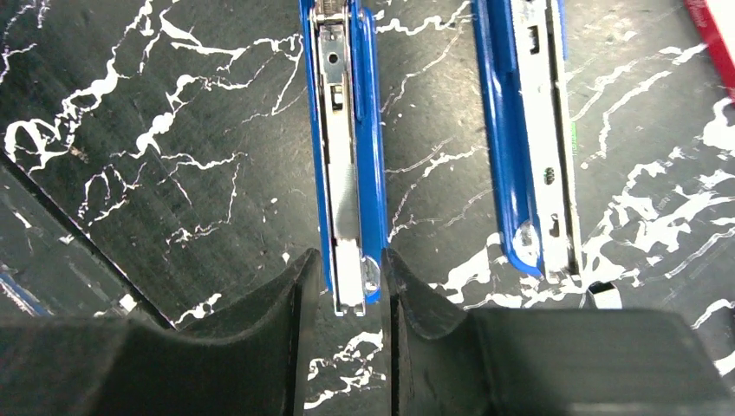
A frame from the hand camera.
The left/right displacement of the blue stapler @ (519, 25) relative to the tool tip is 6.6cm to the right.
The blue stapler @ (519, 25) lies ahead of the gripper tips, along the gripper axis, by 6.2cm.
